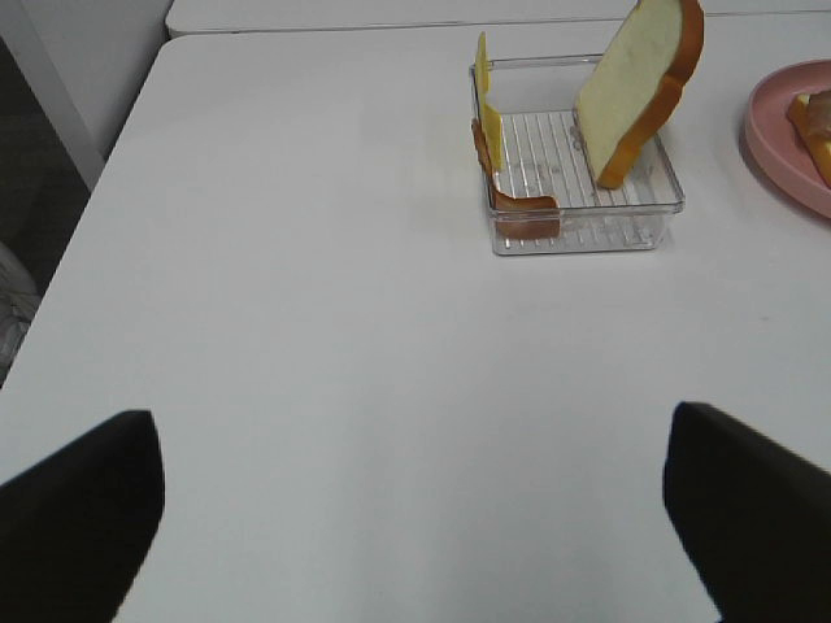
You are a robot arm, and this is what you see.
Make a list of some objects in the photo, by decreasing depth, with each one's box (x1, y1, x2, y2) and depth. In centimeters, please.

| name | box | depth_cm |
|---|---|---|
| pink plate | [744, 60, 831, 218] | 54.1 |
| bread slice | [787, 93, 831, 187] | 51.3 |
| yellow cheese slice | [475, 32, 501, 170] | 51.2 |
| bread slice | [577, 0, 704, 188] | 47.4 |

